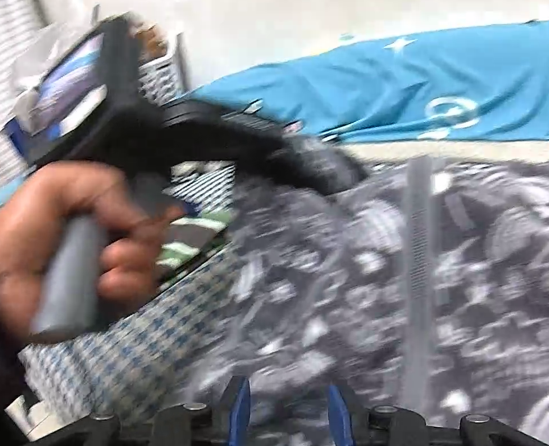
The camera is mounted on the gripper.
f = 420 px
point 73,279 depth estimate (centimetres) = 19.8
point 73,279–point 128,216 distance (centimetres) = 4.6
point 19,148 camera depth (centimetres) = 110.0
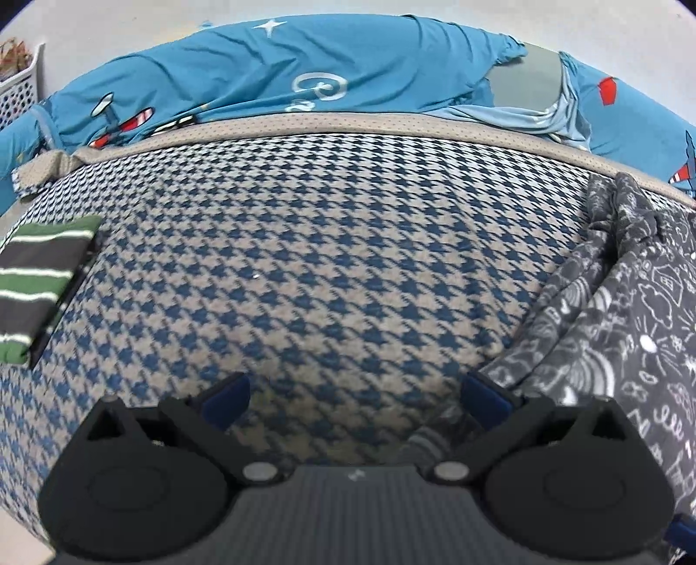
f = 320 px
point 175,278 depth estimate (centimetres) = 23.5
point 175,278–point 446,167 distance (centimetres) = 29.6
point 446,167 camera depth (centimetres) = 33.1
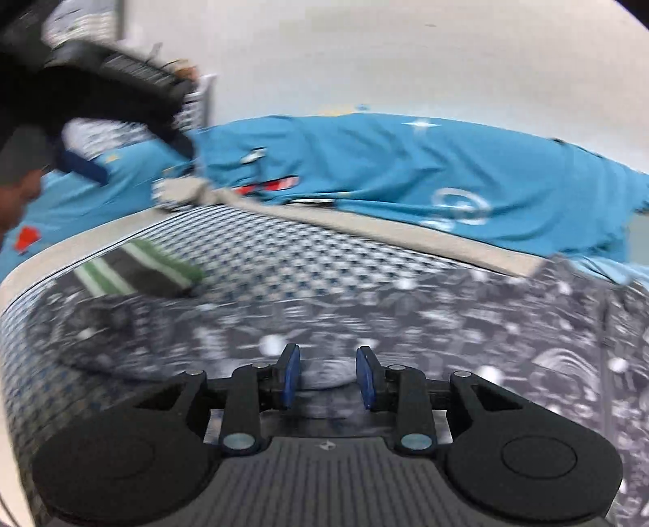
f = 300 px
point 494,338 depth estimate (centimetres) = 20.8
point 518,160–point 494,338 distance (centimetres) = 24.8
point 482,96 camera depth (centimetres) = 35.4
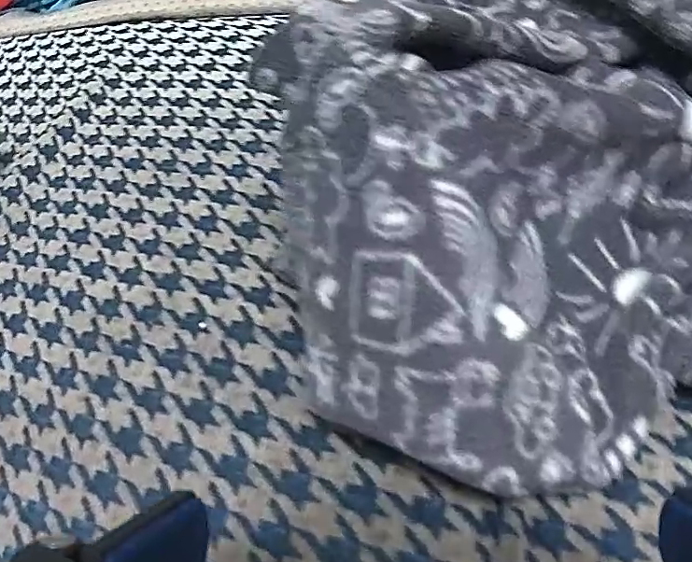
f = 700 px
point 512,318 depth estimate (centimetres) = 22.0
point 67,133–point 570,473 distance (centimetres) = 39.7
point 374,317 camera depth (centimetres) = 20.7
